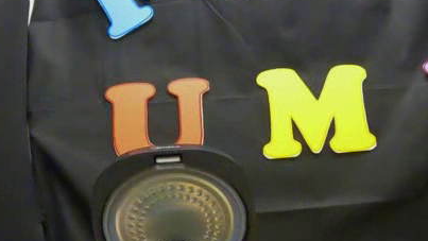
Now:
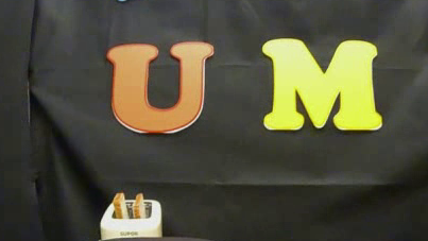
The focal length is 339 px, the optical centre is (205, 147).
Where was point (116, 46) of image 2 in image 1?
[113, 85]
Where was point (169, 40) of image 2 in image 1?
[165, 77]
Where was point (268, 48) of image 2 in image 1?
[261, 79]
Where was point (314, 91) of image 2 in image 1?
[309, 118]
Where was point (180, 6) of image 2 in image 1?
[173, 42]
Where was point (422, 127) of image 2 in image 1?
[415, 142]
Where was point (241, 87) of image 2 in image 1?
[239, 119]
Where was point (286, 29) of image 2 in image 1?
[277, 58]
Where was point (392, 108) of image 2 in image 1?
[384, 127]
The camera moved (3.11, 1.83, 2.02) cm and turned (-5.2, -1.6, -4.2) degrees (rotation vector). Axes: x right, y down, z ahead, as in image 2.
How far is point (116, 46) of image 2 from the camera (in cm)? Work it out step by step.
Same point in image 1: (113, 85)
Lens distortion: too large to triangulate
Depth ≈ 92.4 cm
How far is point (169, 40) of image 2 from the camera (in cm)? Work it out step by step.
Same point in image 1: (165, 77)
Lens distortion: too large to triangulate
Depth ≈ 91.1 cm
